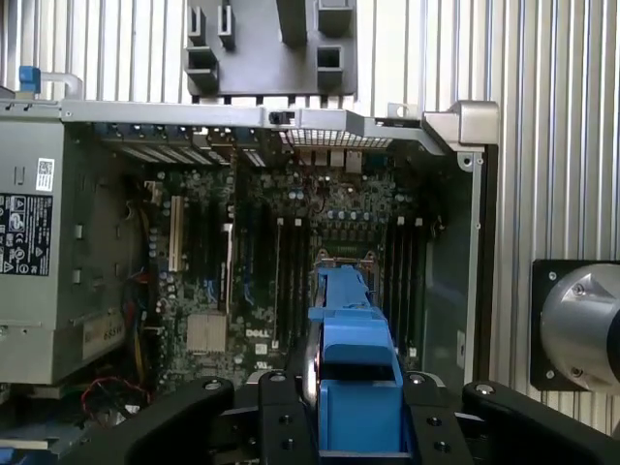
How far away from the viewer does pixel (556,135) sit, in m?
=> About 0.466m from the camera.
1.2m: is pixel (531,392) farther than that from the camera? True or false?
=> false
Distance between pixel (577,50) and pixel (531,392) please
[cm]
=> I get 42.9cm.
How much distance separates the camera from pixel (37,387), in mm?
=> It's 365mm away.
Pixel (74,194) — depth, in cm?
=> Approximately 32.1cm.
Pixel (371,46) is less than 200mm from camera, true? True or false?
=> false
